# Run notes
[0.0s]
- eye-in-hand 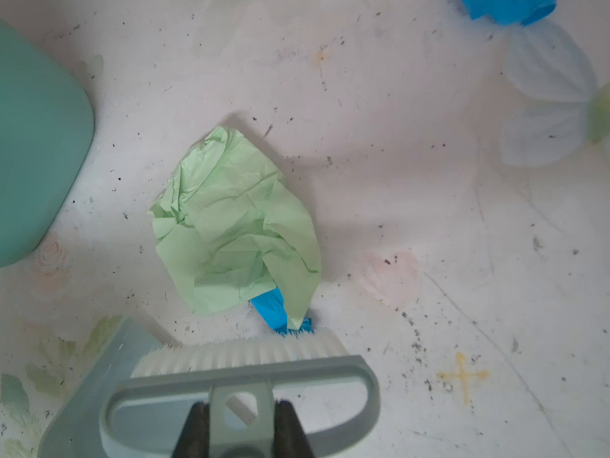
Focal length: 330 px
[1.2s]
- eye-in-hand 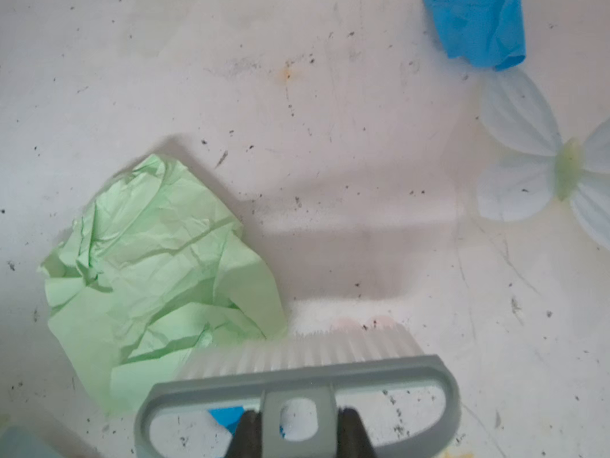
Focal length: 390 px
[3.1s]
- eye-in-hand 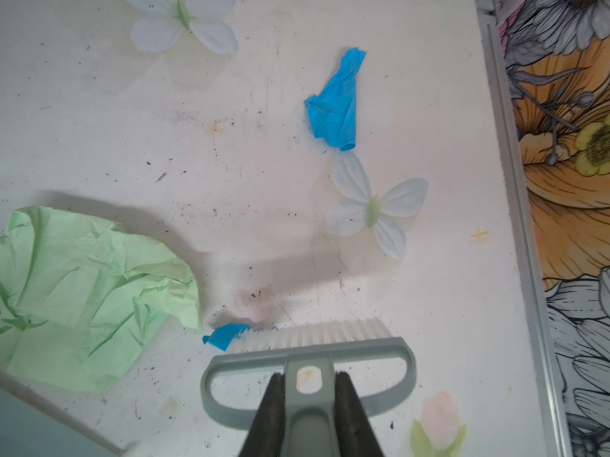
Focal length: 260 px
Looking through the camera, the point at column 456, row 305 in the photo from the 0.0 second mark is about 22 centimetres away.
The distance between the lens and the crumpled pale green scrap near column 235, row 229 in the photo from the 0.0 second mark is 23 centimetres.
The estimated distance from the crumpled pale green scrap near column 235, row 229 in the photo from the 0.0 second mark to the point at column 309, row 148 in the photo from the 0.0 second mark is 7 centimetres.
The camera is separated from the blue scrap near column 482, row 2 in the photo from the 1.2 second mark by 21 centimetres.
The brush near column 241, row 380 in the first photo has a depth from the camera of 9 centimetres.
